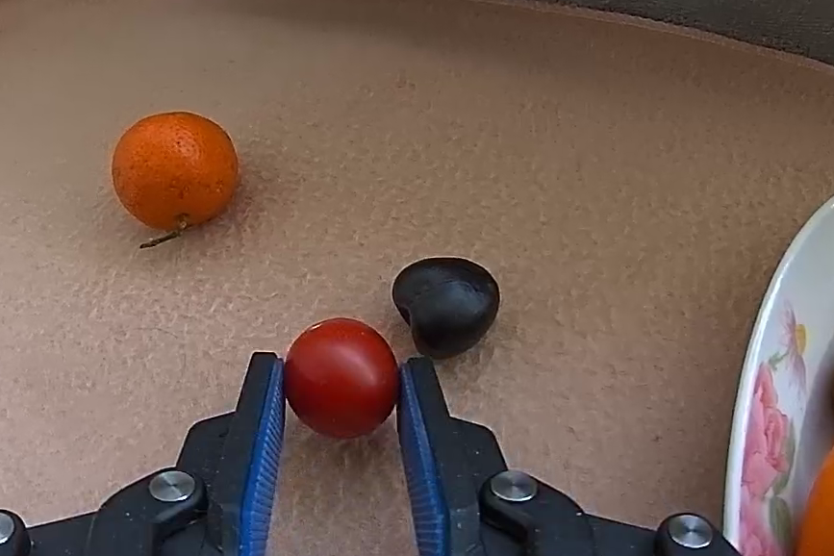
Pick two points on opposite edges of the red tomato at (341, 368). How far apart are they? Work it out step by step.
Actual size ≈ 2.4 cm
Opposite edges: (341, 318), (341, 437)
Apparent size = 437 - 318 = 119 px
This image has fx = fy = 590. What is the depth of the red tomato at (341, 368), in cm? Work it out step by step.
Depth = focal length · actual size / apparent size = 590 · 2.4 / 119 = 11.9 cm
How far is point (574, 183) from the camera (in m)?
0.16
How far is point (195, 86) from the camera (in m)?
0.22
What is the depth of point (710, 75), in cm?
16.8
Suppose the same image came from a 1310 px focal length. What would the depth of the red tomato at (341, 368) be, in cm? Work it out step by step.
Depth = focal length · actual size / apparent size = 1310 · 2.4 / 119 = 26.4 cm
